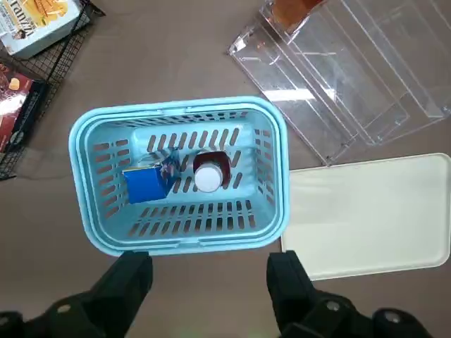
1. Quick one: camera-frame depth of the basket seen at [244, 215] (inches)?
Its depth is about 19.9 in.
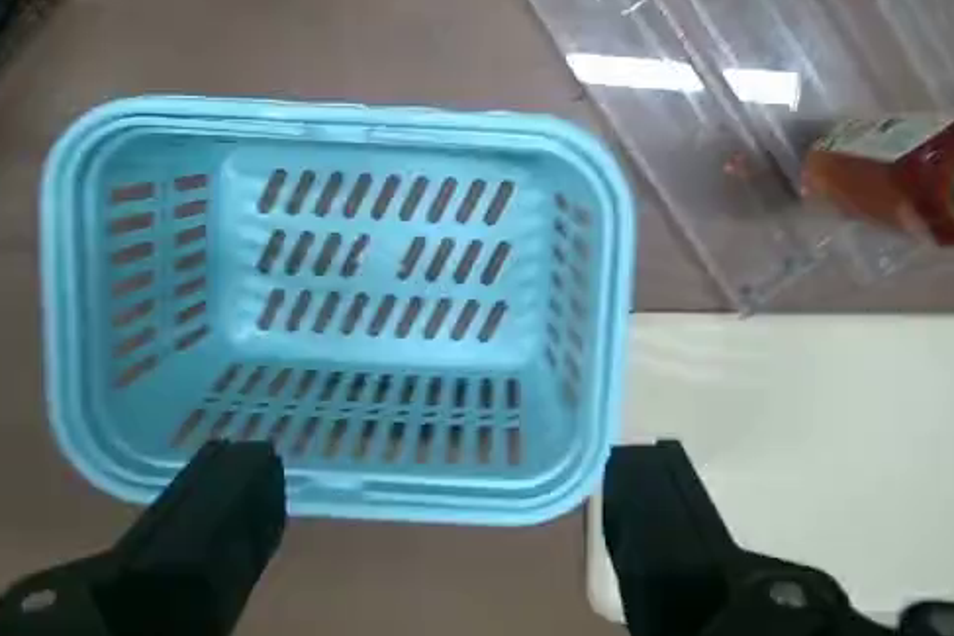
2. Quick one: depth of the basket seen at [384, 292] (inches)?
Its depth is about 23.4 in.
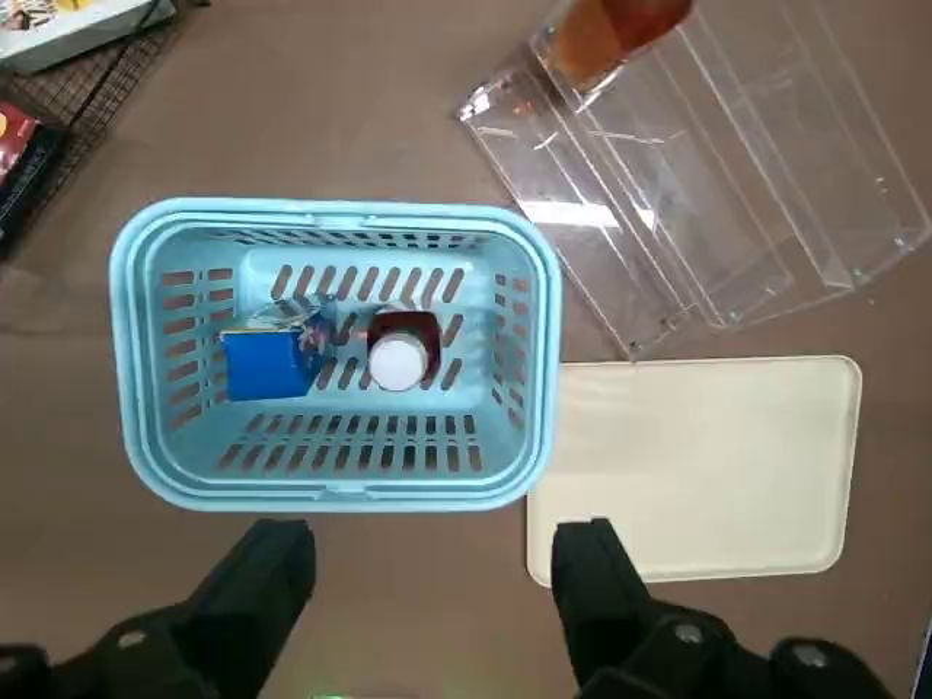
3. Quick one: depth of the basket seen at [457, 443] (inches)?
Its depth is about 20.5 in.
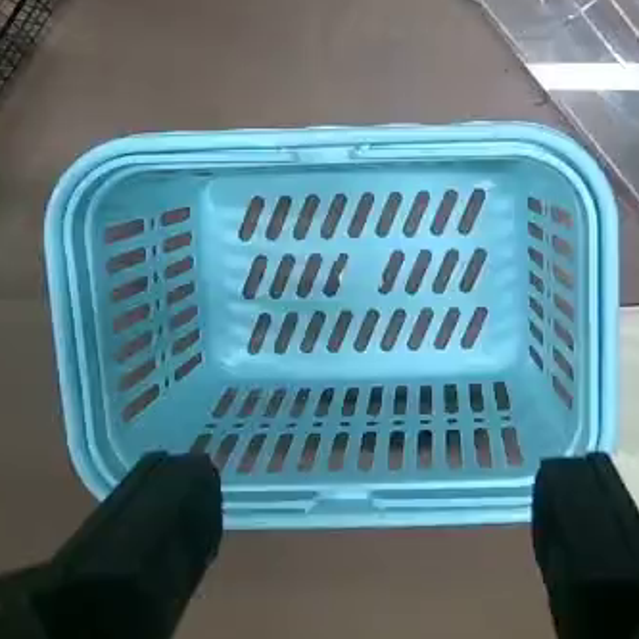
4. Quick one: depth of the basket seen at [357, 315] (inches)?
Its depth is about 23.6 in.
